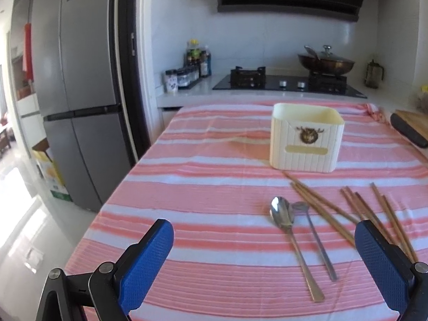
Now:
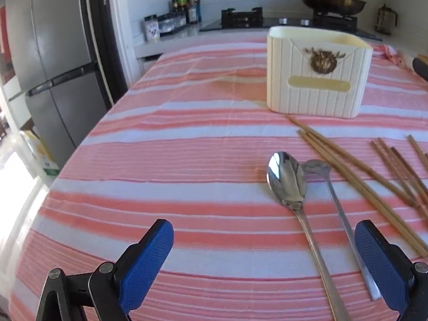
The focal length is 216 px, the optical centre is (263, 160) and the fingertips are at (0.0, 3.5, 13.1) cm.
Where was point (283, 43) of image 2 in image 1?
[282, 123]
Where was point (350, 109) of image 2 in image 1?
[327, 167]
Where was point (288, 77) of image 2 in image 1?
[284, 146]
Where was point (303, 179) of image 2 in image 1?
[292, 213]
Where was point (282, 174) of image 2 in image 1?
[279, 210]
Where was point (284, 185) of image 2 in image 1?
[281, 216]
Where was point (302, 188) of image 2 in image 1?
[291, 218]
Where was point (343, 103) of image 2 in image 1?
[322, 163]
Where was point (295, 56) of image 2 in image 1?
[290, 132]
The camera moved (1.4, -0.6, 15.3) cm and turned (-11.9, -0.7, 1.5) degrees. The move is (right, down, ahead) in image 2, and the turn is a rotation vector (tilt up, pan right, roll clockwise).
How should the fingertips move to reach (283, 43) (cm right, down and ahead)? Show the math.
Same point in image 1: (282, 123)
Lens distortion: too large to triangulate
Estimated depth ≈ 26.6 cm
Right of the camera ≈ 2.8 cm
Down from the camera ≈ -16.2 cm
Offset = (right, down, depth) − fingertips = (2.8, -16.2, 26.6) − (0.0, 3.5, 13.1) = (2.8, -19.7, 13.5) cm
Between the fingers? no
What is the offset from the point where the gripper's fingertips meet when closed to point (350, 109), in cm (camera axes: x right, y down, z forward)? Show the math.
Same point in image 1: (327, 167)
Lens distortion: too large to triangulate
Estimated depth ≈ 32.6 cm
Right of the camera ≈ 14.2 cm
Down from the camera ≈ -8.3 cm
Offset = (right, down, depth) − fingertips = (14.2, -8.3, 32.6) − (0.0, 3.5, 13.1) = (14.2, -11.8, 19.5) cm
Between the fingers? no
